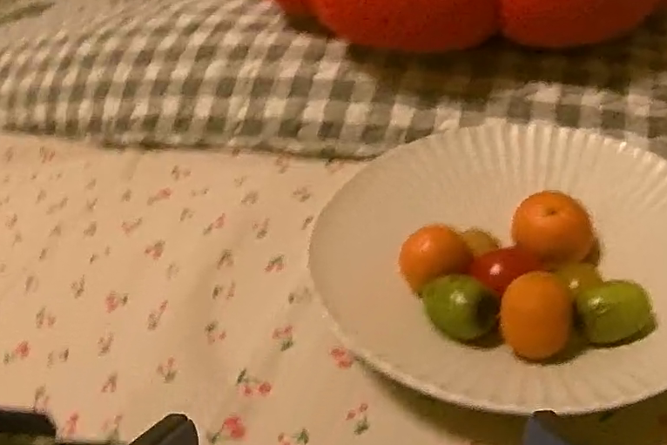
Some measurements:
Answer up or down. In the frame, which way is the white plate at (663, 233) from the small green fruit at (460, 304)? up
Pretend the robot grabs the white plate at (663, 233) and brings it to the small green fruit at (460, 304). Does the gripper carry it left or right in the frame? left
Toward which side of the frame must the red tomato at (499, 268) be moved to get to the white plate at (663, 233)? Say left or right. right
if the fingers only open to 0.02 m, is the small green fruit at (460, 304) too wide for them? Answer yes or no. yes
